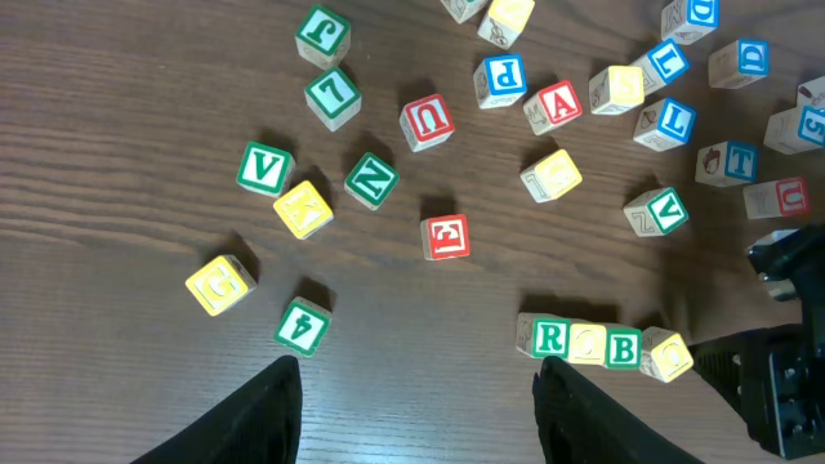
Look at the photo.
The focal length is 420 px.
Q: If objects in the photo were listed from top to bottom, which of the red-lettered cube at column 445, row 233 or the yellow block at column 588, row 334 would come earlier?
A: the red-lettered cube
B: the yellow block
A: A
Q: Suppose the image is rotated 180 degrees. Which of the yellow block at column 588, row 334 or the red-lettered cube at column 445, row 233 would end up nearer the top edge?
A: the yellow block
B: the red-lettered cube
A: A
Q: If you push the yellow block at column 588, row 334 sideways from its right side, as seen from the camera, does it move toward the gripper or away from the gripper?
A: away from the gripper
B: toward the gripper
A: B
Q: Scanning the photo from right to left, which object comes up first: the red-lettered cube at column 445, row 233 or the yellow block at column 588, row 334?
A: the red-lettered cube
B: the yellow block
A: B
